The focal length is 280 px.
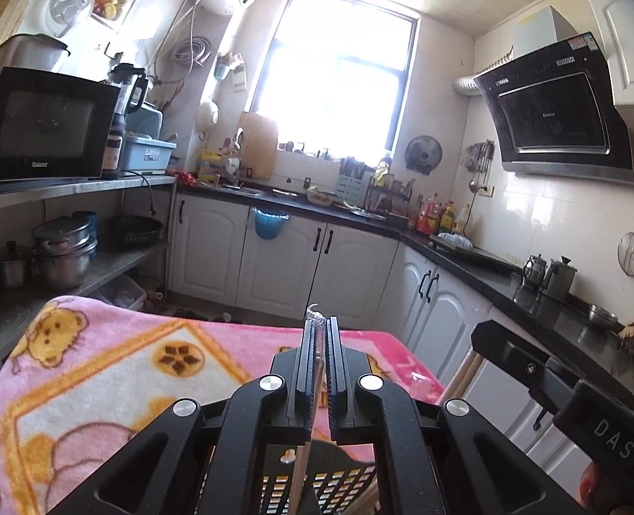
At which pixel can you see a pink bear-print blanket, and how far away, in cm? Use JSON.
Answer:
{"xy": [108, 373], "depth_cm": 29.6}

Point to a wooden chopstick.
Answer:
(301, 471)

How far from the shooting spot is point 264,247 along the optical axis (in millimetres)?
1444

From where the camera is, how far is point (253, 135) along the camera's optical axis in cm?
177.4

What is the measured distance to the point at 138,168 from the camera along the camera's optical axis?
97.8 centimetres

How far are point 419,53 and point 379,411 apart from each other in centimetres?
252.9

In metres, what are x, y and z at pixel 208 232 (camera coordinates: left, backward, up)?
(0.586, -1.407, 0.138)

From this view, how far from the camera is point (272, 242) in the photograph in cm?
143.9

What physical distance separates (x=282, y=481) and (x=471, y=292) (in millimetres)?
852

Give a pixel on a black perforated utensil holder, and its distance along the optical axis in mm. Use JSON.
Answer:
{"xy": [317, 490], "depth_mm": 169}

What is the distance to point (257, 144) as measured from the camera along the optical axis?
5.883ft

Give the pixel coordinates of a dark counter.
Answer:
(502, 287)

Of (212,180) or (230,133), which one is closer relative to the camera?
(212,180)

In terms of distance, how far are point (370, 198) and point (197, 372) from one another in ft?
5.656

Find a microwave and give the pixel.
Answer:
(40, 123)

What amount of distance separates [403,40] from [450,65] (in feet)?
1.510

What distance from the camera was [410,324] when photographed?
118.4cm

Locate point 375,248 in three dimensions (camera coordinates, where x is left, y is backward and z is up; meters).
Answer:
(-0.320, -1.488, 0.050)

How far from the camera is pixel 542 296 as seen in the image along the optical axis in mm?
784

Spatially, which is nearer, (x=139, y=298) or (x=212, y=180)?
(x=139, y=298)

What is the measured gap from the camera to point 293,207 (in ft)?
4.593
